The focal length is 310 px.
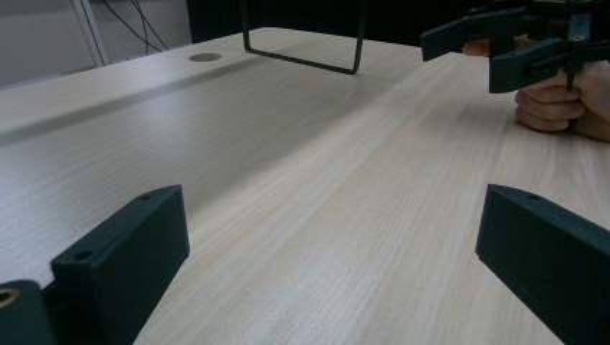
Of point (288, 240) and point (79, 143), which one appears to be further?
point (79, 143)

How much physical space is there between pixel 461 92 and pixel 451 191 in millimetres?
236

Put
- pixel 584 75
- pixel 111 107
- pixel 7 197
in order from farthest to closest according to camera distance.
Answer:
pixel 111 107
pixel 584 75
pixel 7 197

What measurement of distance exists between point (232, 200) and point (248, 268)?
6.4 cm

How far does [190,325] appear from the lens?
0.153m

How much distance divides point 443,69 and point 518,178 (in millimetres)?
301

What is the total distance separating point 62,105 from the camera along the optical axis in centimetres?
36.9

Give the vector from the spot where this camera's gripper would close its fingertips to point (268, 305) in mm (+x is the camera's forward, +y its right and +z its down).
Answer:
(49, -29, 62)

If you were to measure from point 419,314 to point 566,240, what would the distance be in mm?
106

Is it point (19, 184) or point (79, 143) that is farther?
point (79, 143)

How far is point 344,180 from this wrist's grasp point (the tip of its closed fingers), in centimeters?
14.2

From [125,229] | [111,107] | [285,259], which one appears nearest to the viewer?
[125,229]

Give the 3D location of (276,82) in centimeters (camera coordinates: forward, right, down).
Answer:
(44.1, -4.0, -12.8)

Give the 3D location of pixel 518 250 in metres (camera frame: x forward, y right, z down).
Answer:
(0.082, 0.057, 0.021)

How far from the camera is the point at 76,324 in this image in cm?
6.0

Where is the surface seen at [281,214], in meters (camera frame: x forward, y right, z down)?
(0.219, -0.017, 0.029)

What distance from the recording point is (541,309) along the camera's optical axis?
7.6cm

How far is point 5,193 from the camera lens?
23.4 cm

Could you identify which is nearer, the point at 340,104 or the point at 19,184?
the point at 19,184

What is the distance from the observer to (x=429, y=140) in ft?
1.021

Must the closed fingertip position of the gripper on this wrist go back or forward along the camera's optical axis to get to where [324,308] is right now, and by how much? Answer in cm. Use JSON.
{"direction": "forward", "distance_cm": 4.8}

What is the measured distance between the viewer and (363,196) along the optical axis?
9.32 inches

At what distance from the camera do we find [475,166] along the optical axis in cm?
27.3

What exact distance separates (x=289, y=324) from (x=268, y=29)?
2.396 ft

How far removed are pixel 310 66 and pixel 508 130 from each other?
30.2 centimetres

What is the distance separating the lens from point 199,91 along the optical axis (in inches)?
16.12

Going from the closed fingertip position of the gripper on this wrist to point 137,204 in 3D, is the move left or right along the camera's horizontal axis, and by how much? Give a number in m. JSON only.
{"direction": "left", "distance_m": 0.053}
